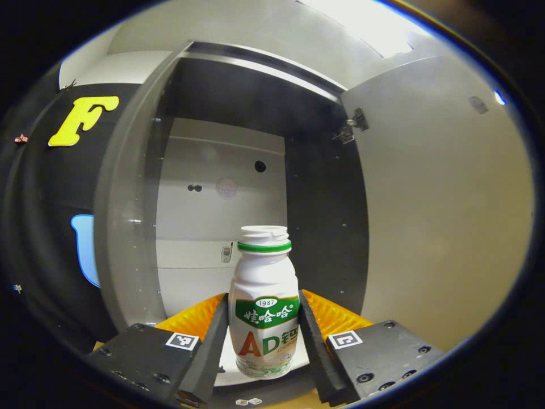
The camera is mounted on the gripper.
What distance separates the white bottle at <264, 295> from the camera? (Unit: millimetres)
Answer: Depth: 101 millimeters.
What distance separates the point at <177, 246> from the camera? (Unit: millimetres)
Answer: Depth: 370 millimeters.
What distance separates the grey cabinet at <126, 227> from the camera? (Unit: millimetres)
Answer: Depth: 139 millimeters.
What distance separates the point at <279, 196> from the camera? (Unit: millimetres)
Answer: Depth: 527 millimeters.
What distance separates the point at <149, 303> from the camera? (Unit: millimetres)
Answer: Depth: 186 millimeters.
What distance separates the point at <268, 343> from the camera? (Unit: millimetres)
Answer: Depth: 94 millimeters.
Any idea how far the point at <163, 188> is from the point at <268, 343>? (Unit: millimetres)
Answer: 413 millimeters or so.
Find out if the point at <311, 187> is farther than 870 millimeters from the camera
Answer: No
